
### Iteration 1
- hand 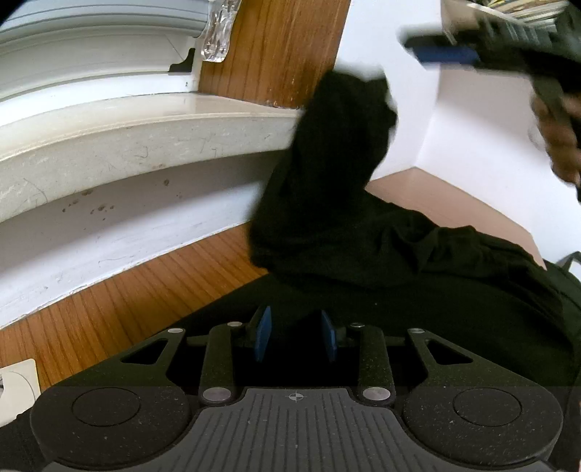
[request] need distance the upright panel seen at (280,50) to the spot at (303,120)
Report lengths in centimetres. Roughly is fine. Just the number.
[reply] 6

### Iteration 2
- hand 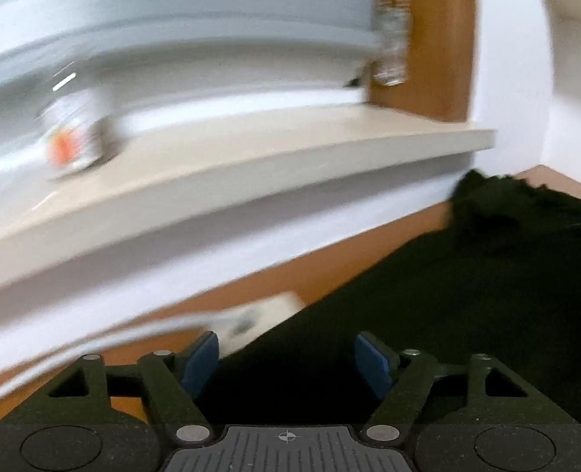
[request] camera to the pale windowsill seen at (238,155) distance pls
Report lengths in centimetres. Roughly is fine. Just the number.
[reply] 17

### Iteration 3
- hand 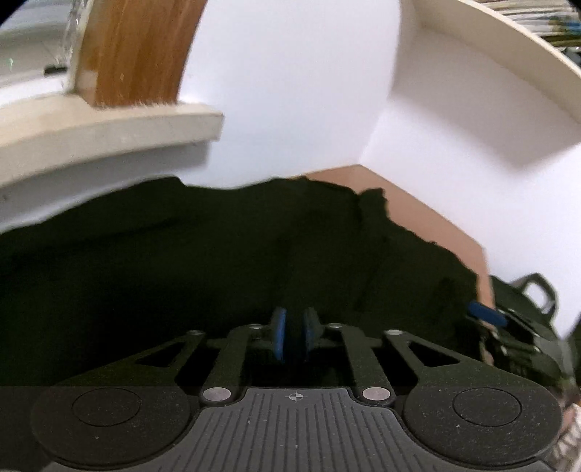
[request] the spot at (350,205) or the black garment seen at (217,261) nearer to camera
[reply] black garment seen at (217,261)

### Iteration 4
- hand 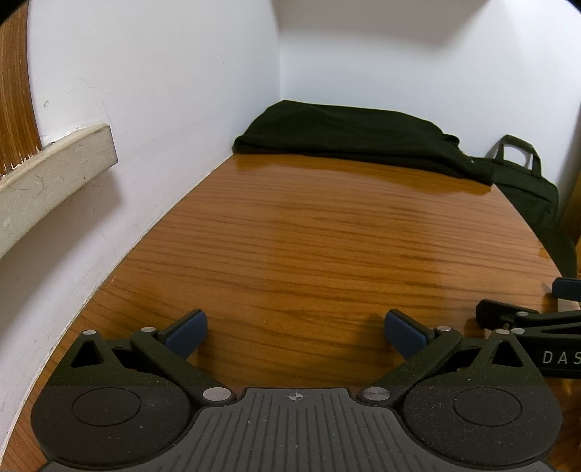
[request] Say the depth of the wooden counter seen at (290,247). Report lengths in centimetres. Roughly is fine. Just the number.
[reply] 21
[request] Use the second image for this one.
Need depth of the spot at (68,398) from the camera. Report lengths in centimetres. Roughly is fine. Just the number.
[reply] 6
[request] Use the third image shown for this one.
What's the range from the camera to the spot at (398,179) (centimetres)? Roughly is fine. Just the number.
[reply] 67
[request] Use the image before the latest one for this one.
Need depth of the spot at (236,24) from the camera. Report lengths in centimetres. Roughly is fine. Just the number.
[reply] 18
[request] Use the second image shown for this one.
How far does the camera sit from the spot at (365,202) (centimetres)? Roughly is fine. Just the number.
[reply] 30
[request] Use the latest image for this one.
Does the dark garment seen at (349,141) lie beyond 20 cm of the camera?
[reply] yes
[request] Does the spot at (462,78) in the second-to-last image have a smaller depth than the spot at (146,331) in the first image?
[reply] no
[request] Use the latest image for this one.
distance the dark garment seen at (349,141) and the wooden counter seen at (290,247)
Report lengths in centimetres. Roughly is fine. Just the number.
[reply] 25
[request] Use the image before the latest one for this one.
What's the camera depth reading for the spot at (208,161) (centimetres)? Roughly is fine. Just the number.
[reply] 27
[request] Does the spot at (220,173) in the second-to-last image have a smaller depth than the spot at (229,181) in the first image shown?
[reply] no
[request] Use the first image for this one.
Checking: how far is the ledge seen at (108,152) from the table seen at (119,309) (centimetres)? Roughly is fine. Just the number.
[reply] 10
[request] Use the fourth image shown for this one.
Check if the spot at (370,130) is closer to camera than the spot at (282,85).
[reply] yes
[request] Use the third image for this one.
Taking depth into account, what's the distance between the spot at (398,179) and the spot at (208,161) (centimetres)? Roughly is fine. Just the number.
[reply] 55
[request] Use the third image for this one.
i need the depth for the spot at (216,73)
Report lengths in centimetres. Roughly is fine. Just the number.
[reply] 21
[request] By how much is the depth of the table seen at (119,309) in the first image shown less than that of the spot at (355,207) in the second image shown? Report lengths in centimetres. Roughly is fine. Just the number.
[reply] 15
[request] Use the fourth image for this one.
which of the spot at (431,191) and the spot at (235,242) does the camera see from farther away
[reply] spot at (431,191)
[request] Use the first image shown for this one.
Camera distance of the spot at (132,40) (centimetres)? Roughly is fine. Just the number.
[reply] 15
